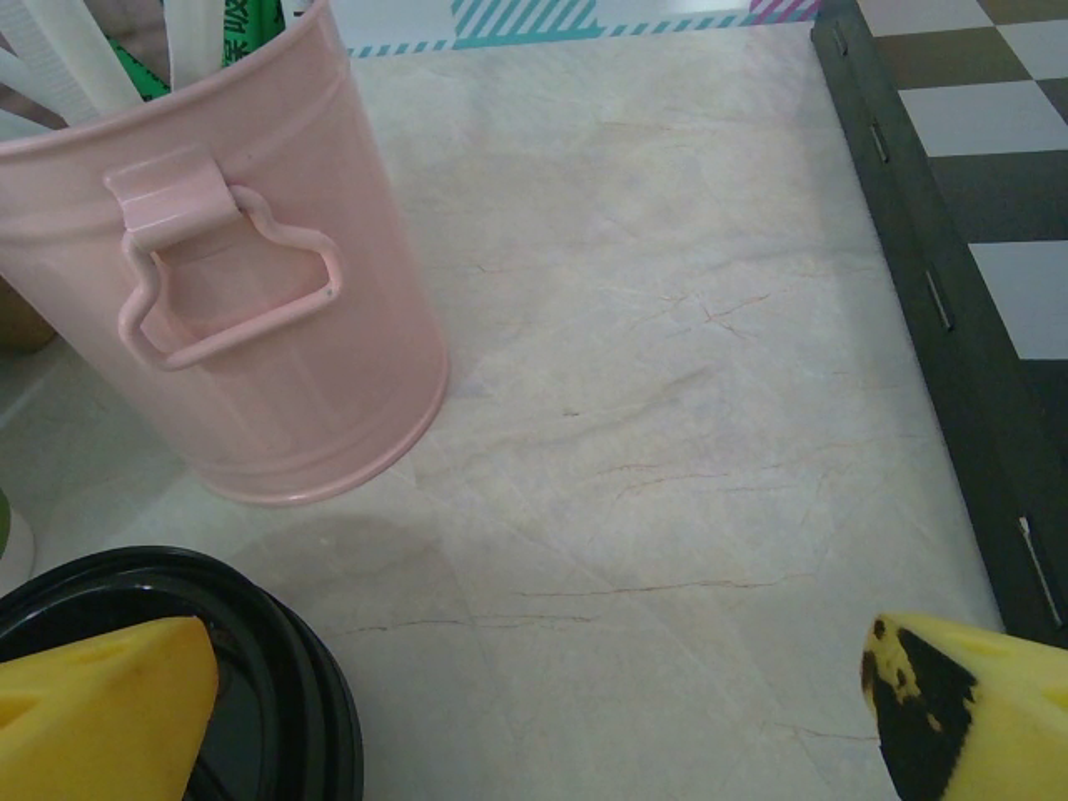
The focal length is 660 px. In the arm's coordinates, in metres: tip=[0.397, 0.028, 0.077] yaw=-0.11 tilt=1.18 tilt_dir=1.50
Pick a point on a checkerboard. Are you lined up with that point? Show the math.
Checkerboard: pixel (960, 251)
Spot straight below the gripper: (569, 759)
Error right in the image ~ 0.109 m
Error up in the image ~ 0.105 m
Image right, in the arm's axes = (cos(yaw), sin(yaw)) = (cos(-0.11), sin(-0.11)) = (0.994, -0.110)
Image up, in the arm's axes = (-sin(yaw), cos(yaw)) = (0.110, 0.994)
Move = error right * image right + error up * image up = 0.109 * (0.994, -0.110) + 0.105 * (0.110, 0.994) = (0.120, 0.092) m
Target = tip + move = (0.397, 0.028) + (0.120, 0.092) = (0.517, 0.120) m
Length of the move = sqrt(0.120**2 + 0.092**2) = 0.151 m
Lined up (within 0.02 m)? 0.151 >= 0.02, so no
